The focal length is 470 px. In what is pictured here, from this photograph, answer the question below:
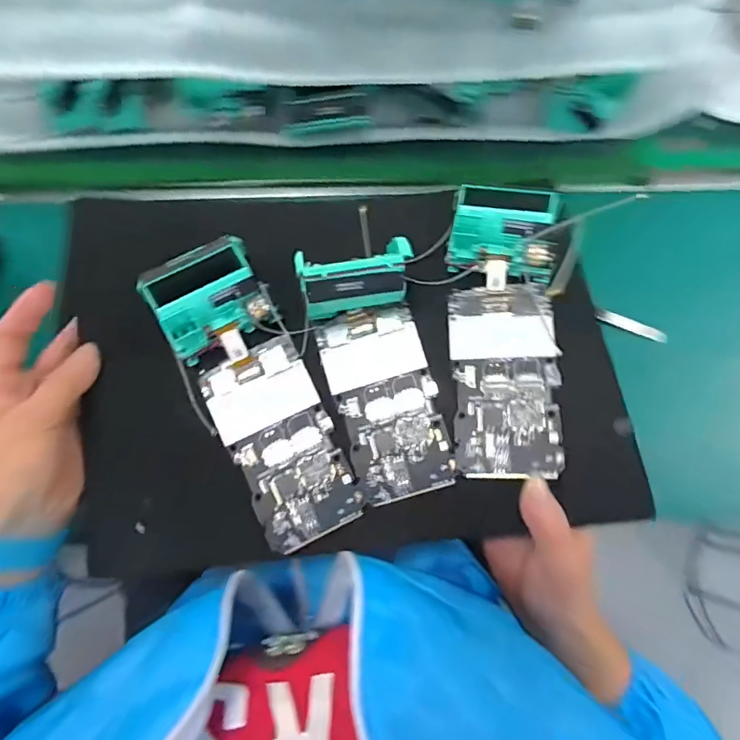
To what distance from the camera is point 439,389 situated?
31.0 cm

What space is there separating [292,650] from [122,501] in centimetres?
13.7

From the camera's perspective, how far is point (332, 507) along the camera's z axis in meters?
0.298

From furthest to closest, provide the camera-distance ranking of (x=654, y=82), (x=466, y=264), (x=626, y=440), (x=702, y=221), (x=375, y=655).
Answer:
(x=702, y=221)
(x=654, y=82)
(x=466, y=264)
(x=626, y=440)
(x=375, y=655)

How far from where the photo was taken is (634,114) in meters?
0.413

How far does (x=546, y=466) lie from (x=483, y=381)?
0.212ft

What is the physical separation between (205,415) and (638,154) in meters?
0.442

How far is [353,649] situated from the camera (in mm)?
211

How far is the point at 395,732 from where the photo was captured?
0.624 ft

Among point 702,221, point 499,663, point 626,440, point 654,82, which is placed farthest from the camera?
point 702,221

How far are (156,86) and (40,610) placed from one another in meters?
0.389

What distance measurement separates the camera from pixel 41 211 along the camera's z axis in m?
0.421

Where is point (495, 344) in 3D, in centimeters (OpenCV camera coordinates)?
(8.4, -1.7, 31.5)

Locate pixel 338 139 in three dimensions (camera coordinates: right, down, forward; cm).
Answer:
(-3.0, -21.4, 43.4)

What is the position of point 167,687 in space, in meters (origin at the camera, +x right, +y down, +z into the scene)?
(-0.099, 0.155, 0.229)

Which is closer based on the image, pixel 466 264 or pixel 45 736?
pixel 45 736

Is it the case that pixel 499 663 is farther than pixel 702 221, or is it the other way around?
pixel 702 221

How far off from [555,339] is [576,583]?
14.7cm

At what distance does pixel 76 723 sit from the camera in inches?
9.05

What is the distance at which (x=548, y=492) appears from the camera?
0.866 feet

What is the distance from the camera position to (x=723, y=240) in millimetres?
1060

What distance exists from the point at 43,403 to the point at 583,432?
319 millimetres

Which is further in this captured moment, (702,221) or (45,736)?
(702,221)
